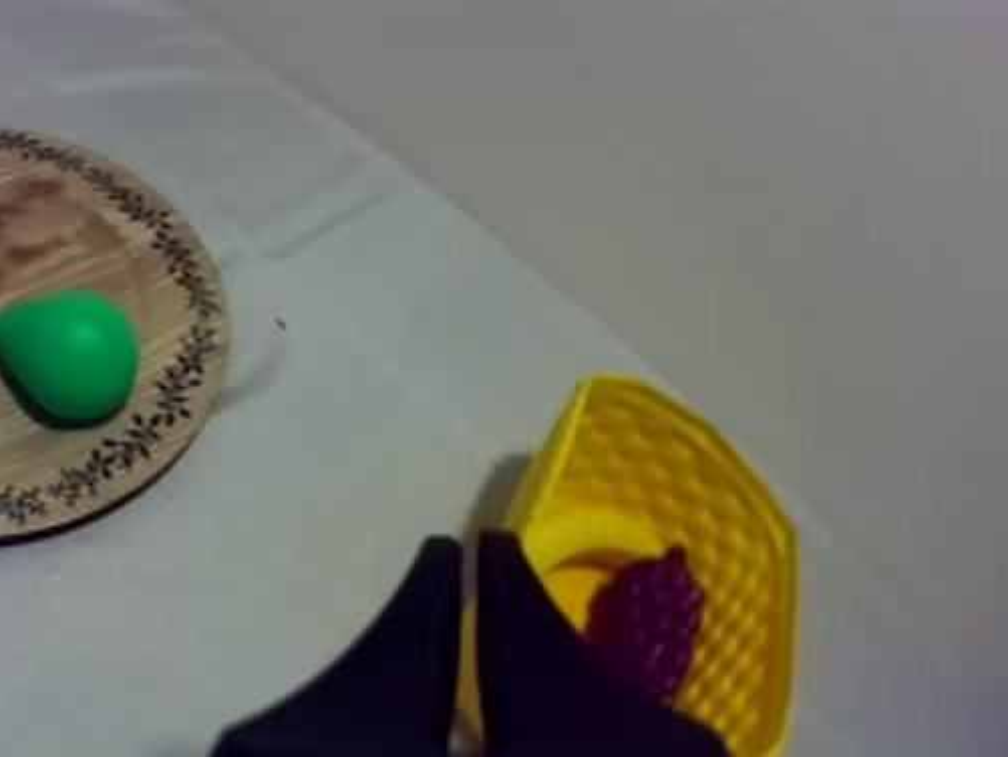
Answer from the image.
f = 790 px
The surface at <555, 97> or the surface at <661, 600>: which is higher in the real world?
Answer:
the surface at <555, 97>
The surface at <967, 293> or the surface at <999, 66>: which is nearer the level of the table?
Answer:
the surface at <967, 293>
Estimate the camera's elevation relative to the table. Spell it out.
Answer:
thirty-four centimetres
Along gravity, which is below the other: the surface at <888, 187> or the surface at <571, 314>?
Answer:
the surface at <571, 314>
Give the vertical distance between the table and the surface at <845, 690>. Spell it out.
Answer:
zero centimetres
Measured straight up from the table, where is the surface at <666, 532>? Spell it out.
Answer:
three centimetres
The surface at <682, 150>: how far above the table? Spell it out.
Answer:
sixteen centimetres
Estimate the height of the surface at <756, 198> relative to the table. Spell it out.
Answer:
seventeen centimetres
